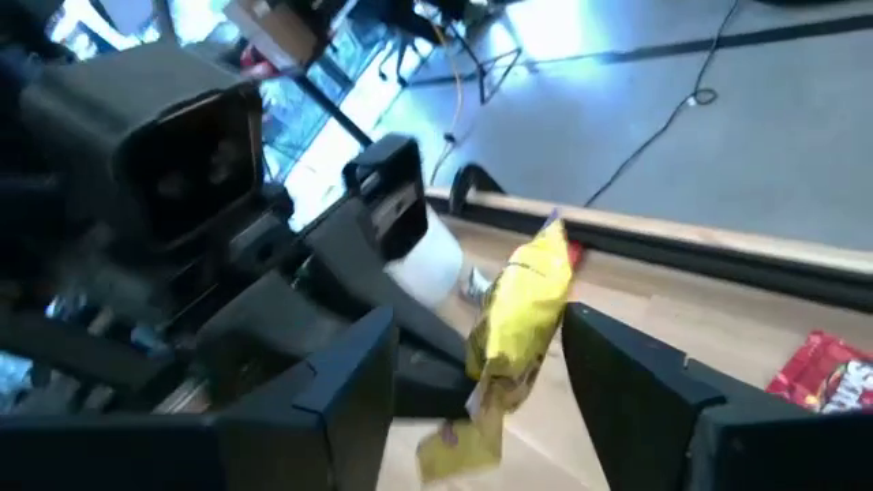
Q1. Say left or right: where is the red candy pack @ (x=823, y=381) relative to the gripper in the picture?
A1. right

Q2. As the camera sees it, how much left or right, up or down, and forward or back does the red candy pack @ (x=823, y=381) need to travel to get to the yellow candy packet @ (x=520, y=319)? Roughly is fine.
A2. left 213 mm; up 65 mm; back 162 mm

